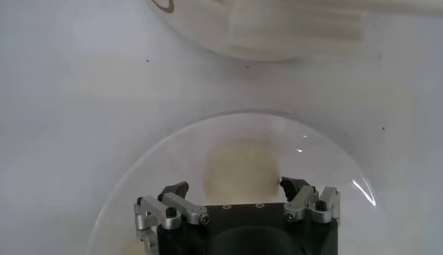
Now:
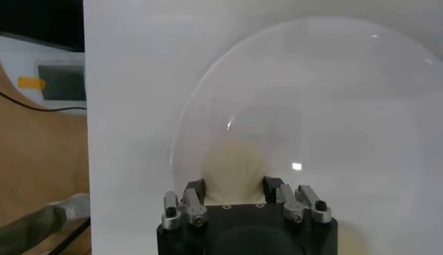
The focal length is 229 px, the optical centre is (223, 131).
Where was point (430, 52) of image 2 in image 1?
[340, 140]
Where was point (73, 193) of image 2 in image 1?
out of view
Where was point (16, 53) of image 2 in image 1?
out of view
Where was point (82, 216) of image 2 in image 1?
out of view
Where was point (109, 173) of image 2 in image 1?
out of view
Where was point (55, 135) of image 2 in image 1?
out of view
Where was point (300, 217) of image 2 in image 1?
on the gripper
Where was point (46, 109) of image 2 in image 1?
out of view
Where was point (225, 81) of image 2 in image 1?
[150, 173]
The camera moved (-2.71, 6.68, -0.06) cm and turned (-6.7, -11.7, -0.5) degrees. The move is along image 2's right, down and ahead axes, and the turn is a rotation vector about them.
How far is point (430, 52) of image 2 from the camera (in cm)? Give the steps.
In image 1: (340, 140)
Lens distortion: small
Without the rotation = (340, 140) rotated by (6.7, 11.7, 0.5) degrees = (407, 114)
Parallax in y = 114 - 52 = 62 px
Pixels from centre = 114 - 131 = -17 px
Depth = (focal length * move down - pixels from centre * move ahead) / parallax = (229 * 6.68 - (-17) * (-0.06)) / 62 = (1529.72 - 1.02) / 62 = 1528.7 / 62 = 24.7 cm
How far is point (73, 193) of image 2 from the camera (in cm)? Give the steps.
In image 1: out of view, so can't triangulate
Estimated depth ≈ 100.8 cm
